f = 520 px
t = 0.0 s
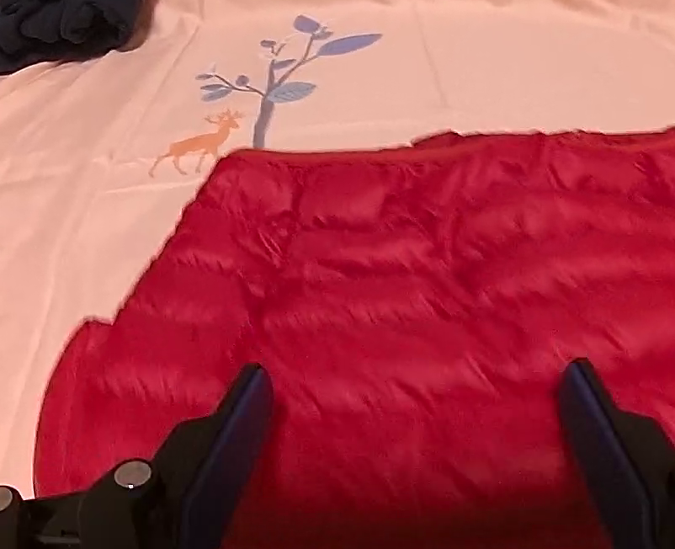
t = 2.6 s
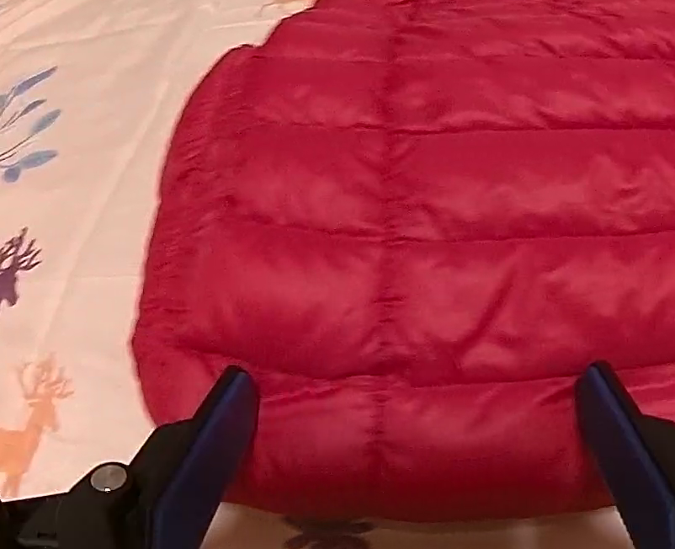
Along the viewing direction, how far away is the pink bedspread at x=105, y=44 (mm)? 364 millimeters.
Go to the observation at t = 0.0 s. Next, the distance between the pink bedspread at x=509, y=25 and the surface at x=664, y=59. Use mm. 162 millimeters.
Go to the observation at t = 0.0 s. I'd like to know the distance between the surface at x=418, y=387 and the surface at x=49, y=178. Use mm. 340 millimeters.
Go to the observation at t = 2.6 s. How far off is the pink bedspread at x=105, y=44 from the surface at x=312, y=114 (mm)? 316 millimeters.
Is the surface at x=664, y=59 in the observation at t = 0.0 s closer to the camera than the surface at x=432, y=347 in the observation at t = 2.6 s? No.
